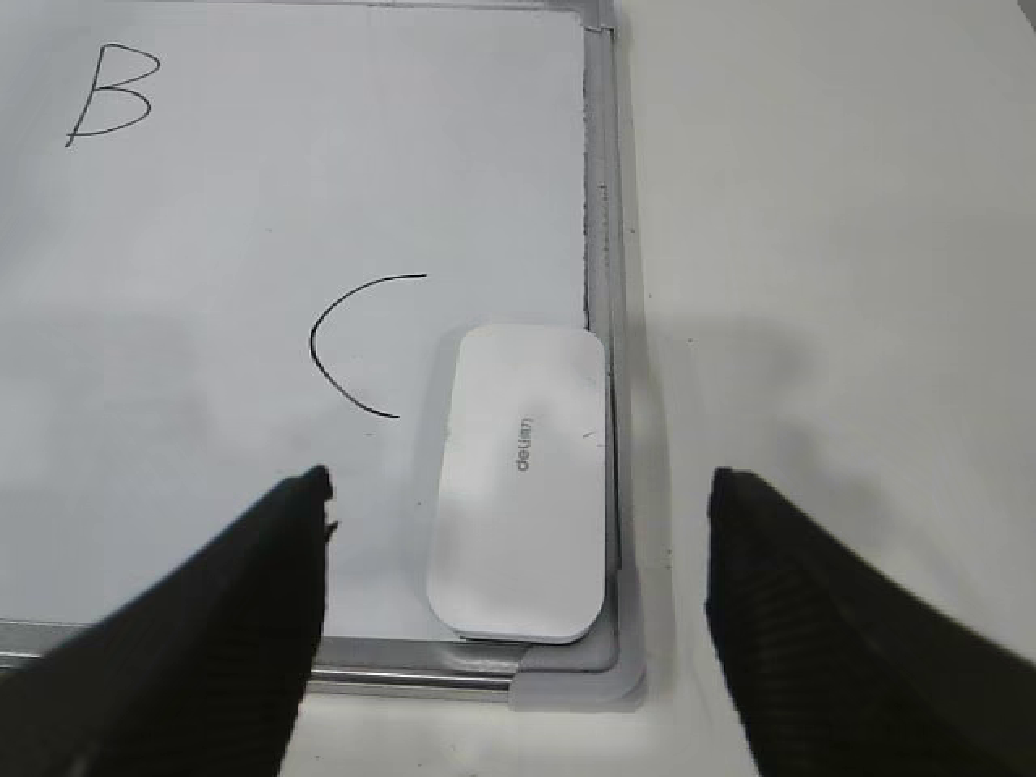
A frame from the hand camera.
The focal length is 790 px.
Width-wise, the eraser comes in at 60 mm.
The eraser sits 288 mm from the camera.
